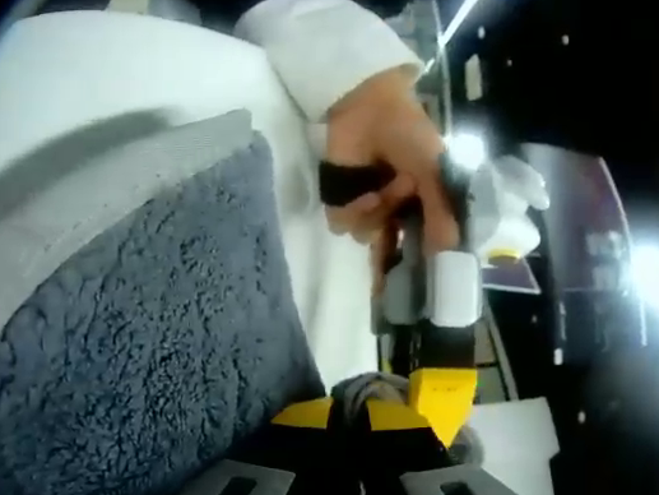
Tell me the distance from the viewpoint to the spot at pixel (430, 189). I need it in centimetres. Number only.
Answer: 13.9
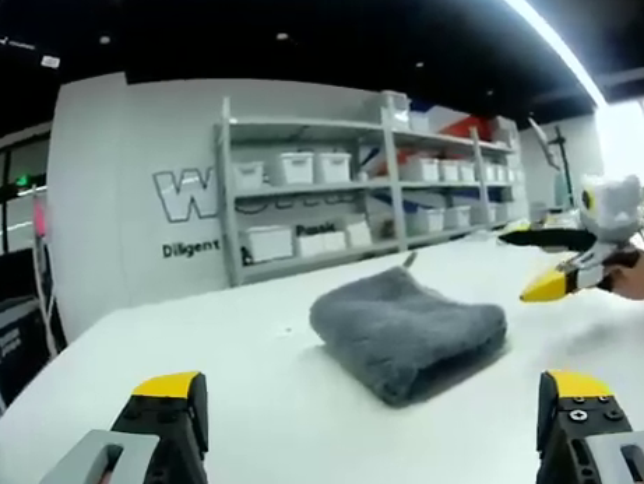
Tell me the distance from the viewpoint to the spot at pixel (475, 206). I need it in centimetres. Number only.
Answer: 351.9
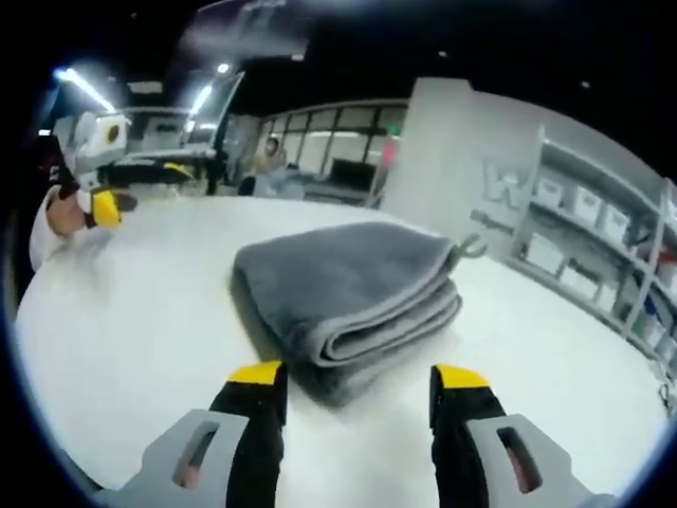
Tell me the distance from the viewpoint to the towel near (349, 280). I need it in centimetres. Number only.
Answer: 16.6
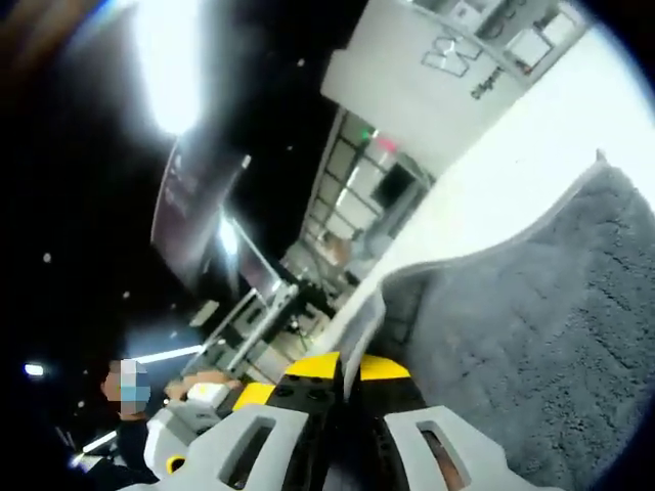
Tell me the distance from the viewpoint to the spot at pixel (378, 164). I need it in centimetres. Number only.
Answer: 343.9
